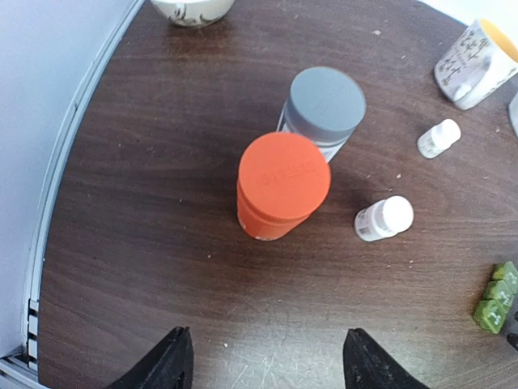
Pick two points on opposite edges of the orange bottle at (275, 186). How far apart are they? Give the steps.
Physical size: about 5.1 cm
Opposite edges: (237, 186), (329, 186)
Size in pixels = 329 - 237 = 92 px
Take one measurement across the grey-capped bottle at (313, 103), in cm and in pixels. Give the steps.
Physical size: about 4.7 cm
Opposite edges: (290, 89), (355, 128)
Size in pixels = sqrt((355 - 290)^2 + (128 - 89)^2) = 76 px
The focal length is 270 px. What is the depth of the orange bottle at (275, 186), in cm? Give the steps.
Distance = focal length * physical size / size in pixels = 270 * 5.1 / 92 = 15.0 cm
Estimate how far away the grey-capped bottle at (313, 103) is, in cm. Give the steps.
Distance = focal length * physical size / size in pixels = 270 * 4.7 / 76 = 16.7 cm
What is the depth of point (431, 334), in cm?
23.8
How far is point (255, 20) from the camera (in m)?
0.32
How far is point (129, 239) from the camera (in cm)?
23.2
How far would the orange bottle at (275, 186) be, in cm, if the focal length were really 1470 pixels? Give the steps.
Distance = focal length * physical size / size in pixels = 1470 * 5.1 / 92 = 81.5 cm
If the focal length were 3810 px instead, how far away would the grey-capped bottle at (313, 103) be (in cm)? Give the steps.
Distance = focal length * physical size / size in pixels = 3810 * 4.7 / 76 = 235.6 cm
